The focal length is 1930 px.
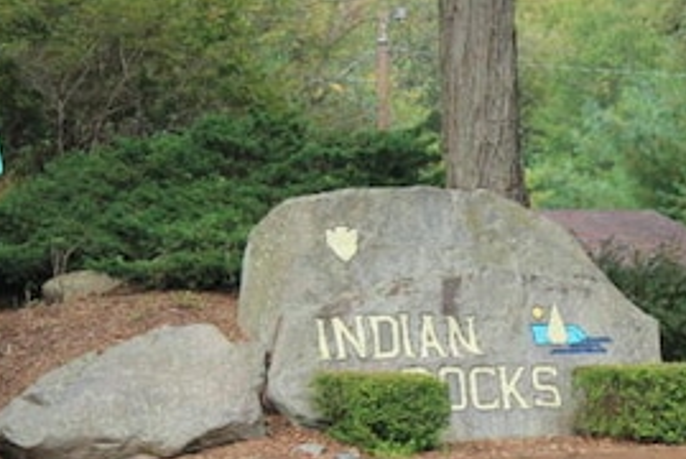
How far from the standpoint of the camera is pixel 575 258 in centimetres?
1565

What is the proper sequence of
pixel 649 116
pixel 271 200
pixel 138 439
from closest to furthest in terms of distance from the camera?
1. pixel 138 439
2. pixel 271 200
3. pixel 649 116

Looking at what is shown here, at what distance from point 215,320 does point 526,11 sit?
6325 centimetres

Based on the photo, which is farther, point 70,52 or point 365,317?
point 70,52

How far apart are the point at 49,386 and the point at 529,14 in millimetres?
66383

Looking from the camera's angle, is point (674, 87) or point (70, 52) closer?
point (70, 52)

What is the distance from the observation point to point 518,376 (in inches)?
595

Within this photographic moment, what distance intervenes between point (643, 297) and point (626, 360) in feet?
9.19

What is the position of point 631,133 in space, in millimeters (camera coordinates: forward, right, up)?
(62954, 9443, 3151)

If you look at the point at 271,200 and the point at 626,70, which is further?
the point at 626,70

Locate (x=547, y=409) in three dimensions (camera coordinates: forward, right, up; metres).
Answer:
(15.12, 1.61, -1.42)

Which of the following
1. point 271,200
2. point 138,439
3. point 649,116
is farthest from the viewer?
point 649,116

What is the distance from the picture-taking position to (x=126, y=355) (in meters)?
14.3

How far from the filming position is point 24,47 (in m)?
20.5

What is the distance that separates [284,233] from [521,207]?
2.04 m

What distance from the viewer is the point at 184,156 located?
727 inches

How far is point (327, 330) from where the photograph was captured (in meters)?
14.8

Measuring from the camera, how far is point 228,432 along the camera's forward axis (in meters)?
14.0

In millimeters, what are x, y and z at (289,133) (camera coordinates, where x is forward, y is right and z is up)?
(18818, -513, 922)

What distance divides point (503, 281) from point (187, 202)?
378 centimetres

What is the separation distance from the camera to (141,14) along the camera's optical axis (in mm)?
20888

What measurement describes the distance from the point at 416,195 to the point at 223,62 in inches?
290

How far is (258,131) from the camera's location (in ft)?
62.0
